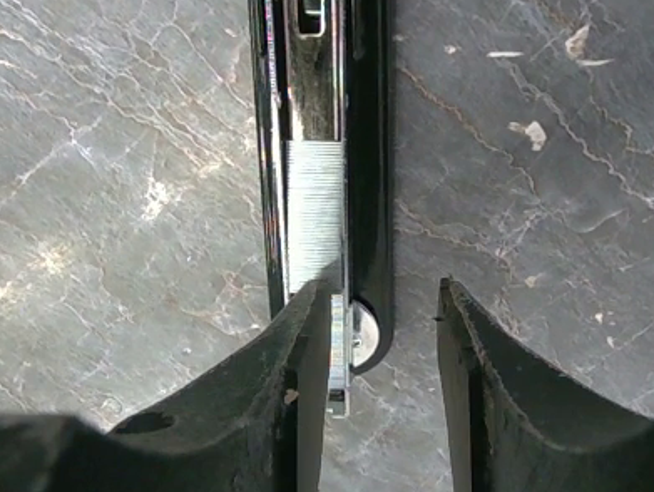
Let me know the depth of the surface at (586, 462). Measure in inches. -> 2.0
distance camera the surface at (519, 149)
Measure in inches. -> 6.6
the camera and the surface at (582, 345) less than 10 inches apart? -> yes
Which sits in front relative to the camera, the surface at (97, 240) or the surface at (353, 64)? -> surface at (353, 64)
What's the depth of the surface at (425, 198) in this frame, in inches? -> 7.0
What's the distance to the surface at (323, 280) from the camera position, in inches? -> 6.3
